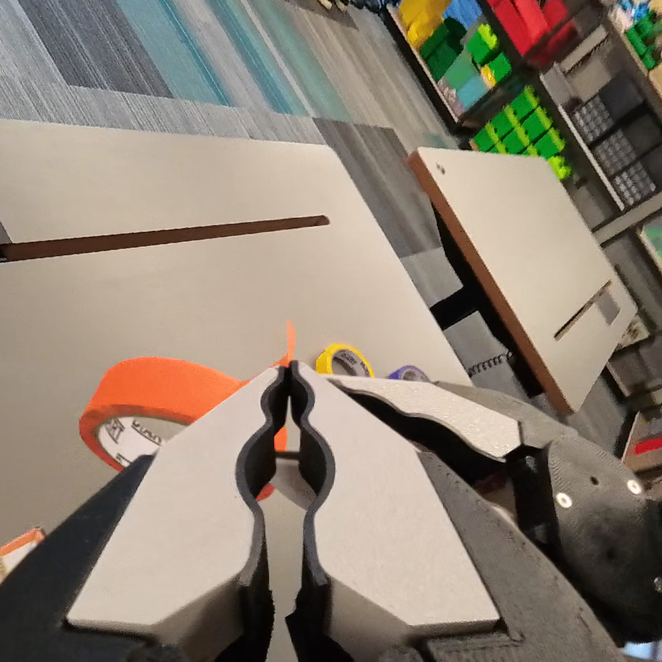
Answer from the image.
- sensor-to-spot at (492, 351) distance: 2848 millimetres
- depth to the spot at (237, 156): 800 millimetres
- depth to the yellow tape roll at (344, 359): 705 millimetres
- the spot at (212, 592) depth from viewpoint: 61 millimetres
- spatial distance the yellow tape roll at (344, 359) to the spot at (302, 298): 117 millimetres
